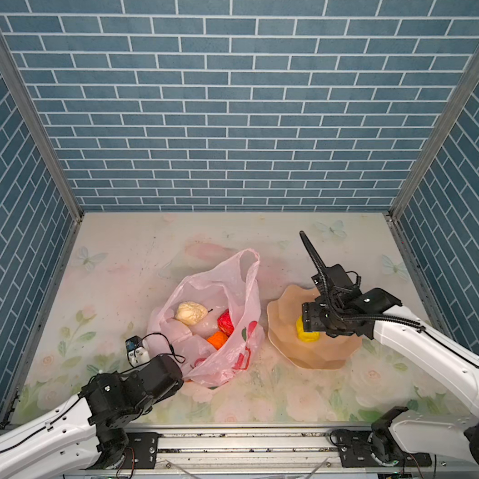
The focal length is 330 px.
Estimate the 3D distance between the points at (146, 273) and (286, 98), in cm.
67.1
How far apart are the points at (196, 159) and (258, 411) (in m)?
0.759
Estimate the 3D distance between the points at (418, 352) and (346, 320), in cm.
11.9
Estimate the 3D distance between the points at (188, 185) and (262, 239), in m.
0.324
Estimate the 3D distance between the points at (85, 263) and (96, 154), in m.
0.355
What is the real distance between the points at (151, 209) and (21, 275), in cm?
48.7
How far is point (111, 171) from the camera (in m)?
1.127
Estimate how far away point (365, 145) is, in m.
1.057
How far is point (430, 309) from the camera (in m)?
1.032
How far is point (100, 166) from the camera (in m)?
1.117
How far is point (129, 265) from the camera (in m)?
1.088
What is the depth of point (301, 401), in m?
0.821
